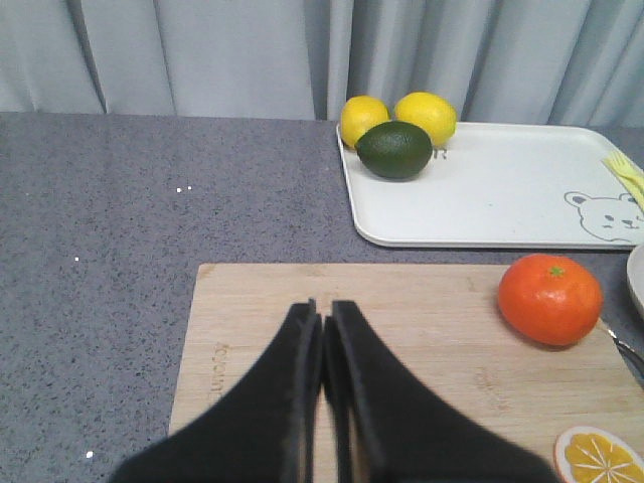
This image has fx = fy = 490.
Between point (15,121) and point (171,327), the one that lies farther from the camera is point (15,121).
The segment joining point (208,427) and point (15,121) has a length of sixty-eight centimetres.
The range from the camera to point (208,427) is seven centimetres.
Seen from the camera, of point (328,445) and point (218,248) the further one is point (218,248).
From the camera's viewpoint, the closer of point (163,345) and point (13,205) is point (163,345).
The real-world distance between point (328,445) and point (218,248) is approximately twenty-two centimetres.
